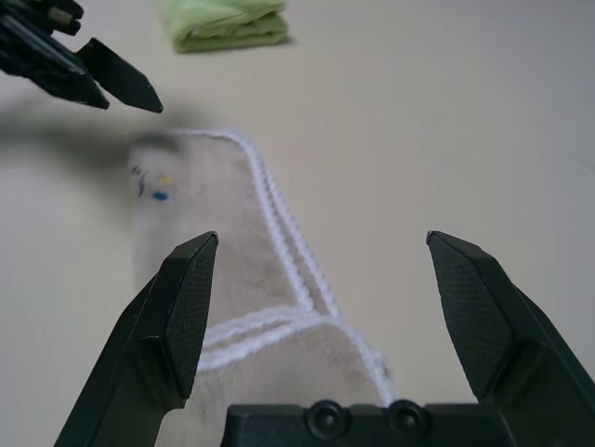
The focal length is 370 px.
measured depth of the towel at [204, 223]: 23.6 cm
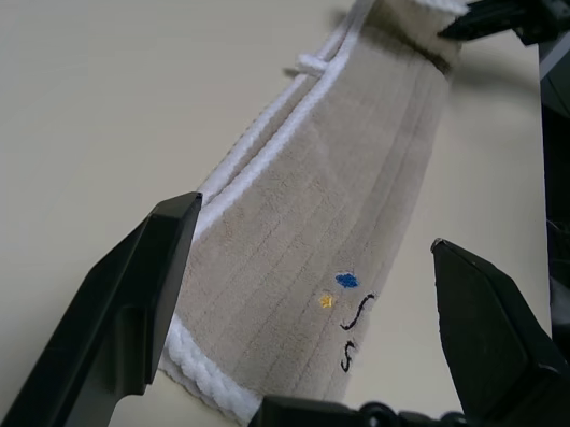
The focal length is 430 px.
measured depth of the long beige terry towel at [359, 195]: 28.8 cm
